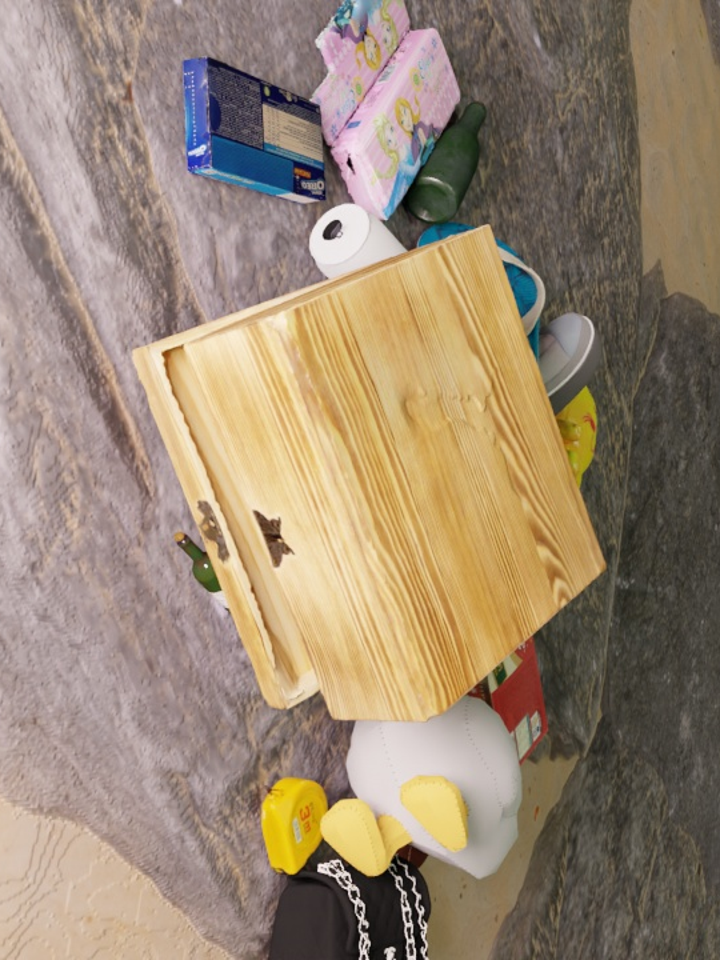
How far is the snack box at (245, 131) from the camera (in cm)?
94.7
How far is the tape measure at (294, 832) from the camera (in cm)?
95.4
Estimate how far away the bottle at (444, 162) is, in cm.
121.2
